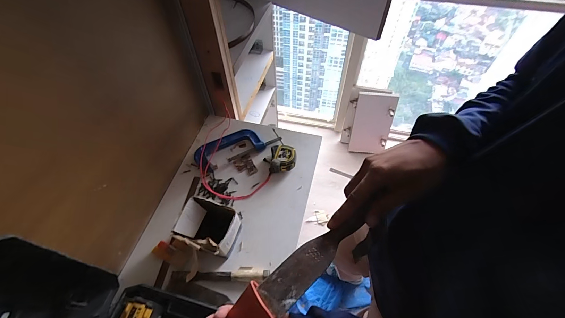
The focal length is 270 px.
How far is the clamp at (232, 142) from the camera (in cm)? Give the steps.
Edge pixels: (195, 165), (281, 138)
Real span ≈ 27.9 cm
Span in pixels = √((281 − 195)² + (165 − 138)²) = 90 px
Distance = focal length × real span ÷ span in pixels = 270 × 27.9 ÷ 90 = 83.7 cm
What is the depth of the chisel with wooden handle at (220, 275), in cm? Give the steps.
Edge pixels: (171, 277), (268, 275)
Real span ≈ 23.2 cm
Span in pixels = √((268 − 171)² + (277 − 275)²) = 97 px
Distance = focal length × real span ÷ span in pixels = 270 × 23.2 ÷ 97 = 64.6 cm
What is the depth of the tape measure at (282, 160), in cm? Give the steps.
Edge pixels: (282, 144), (282, 171)
Real span ≈ 8.1 cm
Span in pixels = 171 − 144 = 27 px
Distance = focal length × real span ÷ span in pixels = 270 × 8.1 ÷ 27 = 81.0 cm
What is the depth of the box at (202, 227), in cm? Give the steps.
Edge pixels: (180, 213), (236, 237)
Real span ≈ 14.9 cm
Span in pixels = √((236 − 180)² + (237 − 213)²) = 61 px
Distance = focal length × real span ÷ span in pixels = 270 × 14.9 ÷ 61 = 66.0 cm
